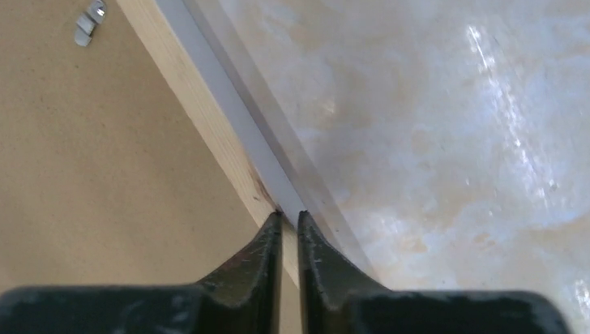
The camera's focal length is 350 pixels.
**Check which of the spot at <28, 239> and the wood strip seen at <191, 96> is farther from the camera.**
spot at <28, 239>

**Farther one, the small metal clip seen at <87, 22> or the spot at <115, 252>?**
spot at <115, 252>

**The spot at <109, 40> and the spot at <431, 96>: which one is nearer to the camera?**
spot at <431, 96>

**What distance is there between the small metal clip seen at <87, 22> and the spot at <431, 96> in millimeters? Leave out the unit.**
156

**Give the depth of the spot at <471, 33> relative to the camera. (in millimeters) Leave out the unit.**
126

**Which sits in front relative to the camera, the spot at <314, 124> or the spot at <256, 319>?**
spot at <256, 319>

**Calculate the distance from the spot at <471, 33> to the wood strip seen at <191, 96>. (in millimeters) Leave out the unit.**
114

